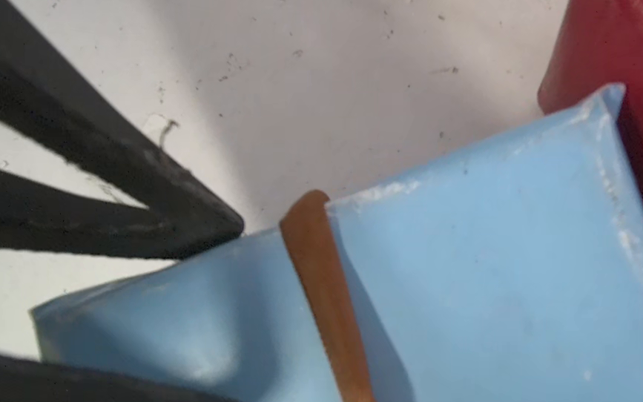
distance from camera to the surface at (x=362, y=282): 3.9 inches
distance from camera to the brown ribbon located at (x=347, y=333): 3.8 inches
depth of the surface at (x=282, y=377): 3.9 inches
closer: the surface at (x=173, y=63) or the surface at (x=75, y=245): the surface at (x=75, y=245)
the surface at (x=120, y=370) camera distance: 4.1 inches
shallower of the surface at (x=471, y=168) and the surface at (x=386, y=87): the surface at (x=471, y=168)
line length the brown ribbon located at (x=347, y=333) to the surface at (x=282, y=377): 0.6 inches
